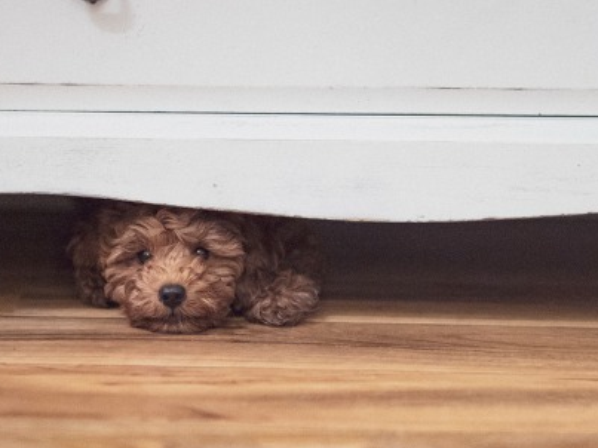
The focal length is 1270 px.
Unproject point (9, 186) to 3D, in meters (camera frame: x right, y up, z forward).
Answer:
(-0.28, 0.04, 1.21)

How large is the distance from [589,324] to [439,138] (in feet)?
0.88

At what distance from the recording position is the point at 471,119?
122 cm

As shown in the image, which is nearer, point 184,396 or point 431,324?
point 184,396

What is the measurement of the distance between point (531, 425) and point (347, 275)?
481mm

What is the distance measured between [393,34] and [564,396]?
37 cm

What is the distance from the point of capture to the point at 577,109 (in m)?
1.22

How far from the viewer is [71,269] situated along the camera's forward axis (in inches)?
58.0

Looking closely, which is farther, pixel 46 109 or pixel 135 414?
pixel 46 109

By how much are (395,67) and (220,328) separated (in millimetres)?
311

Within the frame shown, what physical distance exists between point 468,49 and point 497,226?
1.81 feet

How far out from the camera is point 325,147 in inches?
47.3

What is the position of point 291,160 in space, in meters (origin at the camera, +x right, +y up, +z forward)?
(-0.01, 0.06, 1.20)

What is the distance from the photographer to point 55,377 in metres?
1.11

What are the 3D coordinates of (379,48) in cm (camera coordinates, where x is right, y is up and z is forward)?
(8, 17, 120)

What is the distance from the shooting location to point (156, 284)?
1227 millimetres

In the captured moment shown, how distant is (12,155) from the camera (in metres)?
1.21

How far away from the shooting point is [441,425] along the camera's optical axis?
1.02m

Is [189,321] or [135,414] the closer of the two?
[135,414]

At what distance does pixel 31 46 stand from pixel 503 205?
47 cm

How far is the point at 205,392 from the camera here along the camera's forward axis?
1083mm
